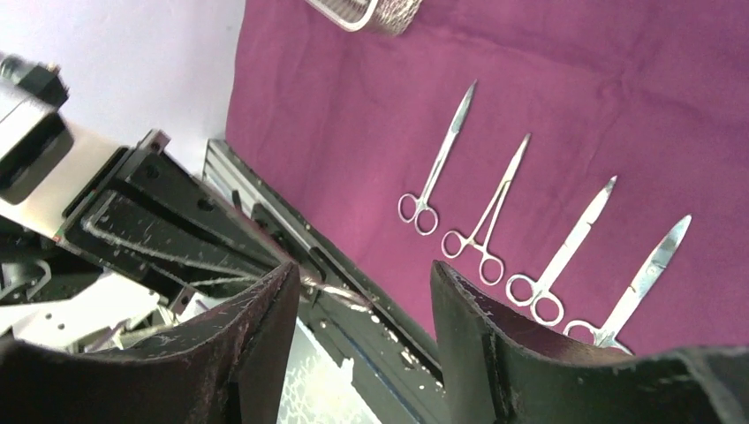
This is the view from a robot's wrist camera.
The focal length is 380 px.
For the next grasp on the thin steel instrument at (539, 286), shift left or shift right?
right
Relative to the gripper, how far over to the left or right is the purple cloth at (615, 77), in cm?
17.7 to the right
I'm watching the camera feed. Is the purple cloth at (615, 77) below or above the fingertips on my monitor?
above
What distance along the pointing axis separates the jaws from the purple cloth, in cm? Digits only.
17.0
